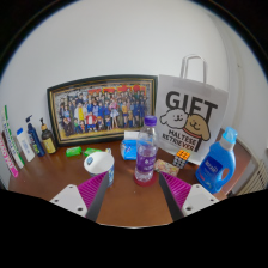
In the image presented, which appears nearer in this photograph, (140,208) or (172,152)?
(140,208)

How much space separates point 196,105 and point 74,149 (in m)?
0.574

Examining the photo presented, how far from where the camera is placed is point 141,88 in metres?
0.525

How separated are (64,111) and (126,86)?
0.354m

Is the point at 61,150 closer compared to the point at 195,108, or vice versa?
the point at 195,108

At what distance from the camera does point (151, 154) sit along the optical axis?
275 mm

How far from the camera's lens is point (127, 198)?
11.48 inches

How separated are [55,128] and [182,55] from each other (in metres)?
0.900

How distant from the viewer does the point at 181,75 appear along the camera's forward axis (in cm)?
32.0

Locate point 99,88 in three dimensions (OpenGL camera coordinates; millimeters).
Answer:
(-173, 220, -468)

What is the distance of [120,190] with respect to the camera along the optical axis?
315 mm

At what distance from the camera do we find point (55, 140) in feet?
1.521

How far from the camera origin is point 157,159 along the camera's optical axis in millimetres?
450

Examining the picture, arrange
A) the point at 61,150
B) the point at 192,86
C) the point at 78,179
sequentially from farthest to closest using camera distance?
the point at 61,150, the point at 78,179, the point at 192,86

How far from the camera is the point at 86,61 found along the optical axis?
0.405 m

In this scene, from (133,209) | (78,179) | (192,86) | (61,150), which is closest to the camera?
(133,209)

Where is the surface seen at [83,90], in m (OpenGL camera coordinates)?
(-0.257, 0.215, -0.445)

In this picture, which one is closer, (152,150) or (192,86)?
(152,150)

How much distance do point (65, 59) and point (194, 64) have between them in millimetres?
835

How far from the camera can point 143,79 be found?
49.0 cm

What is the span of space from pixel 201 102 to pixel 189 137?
15.7 centimetres

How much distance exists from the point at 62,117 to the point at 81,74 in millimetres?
250

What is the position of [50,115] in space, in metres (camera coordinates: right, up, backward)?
(-0.443, 0.095, -0.411)
